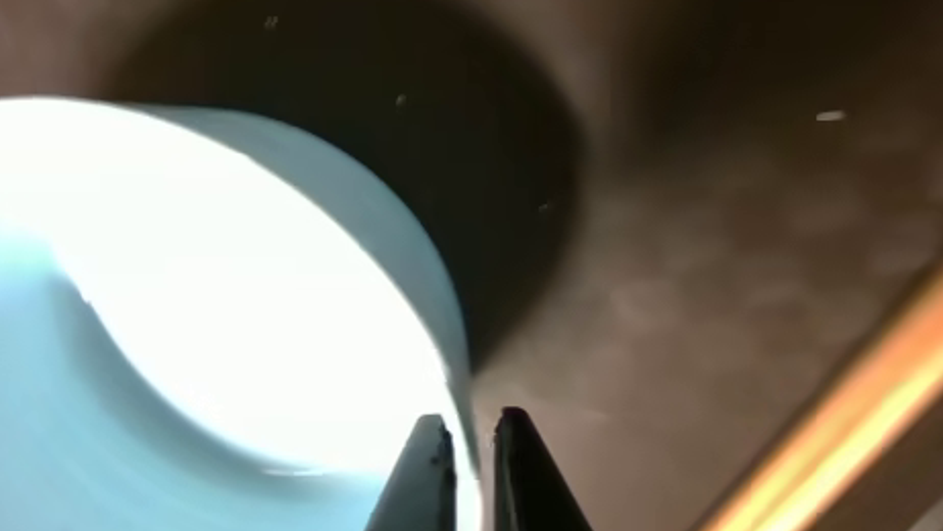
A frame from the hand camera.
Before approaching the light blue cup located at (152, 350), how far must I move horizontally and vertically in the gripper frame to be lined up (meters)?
0.078 meters to the left, 0.020 meters down.
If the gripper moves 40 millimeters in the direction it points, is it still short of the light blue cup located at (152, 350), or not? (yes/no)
Yes.
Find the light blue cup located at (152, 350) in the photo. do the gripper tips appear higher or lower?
Lower.
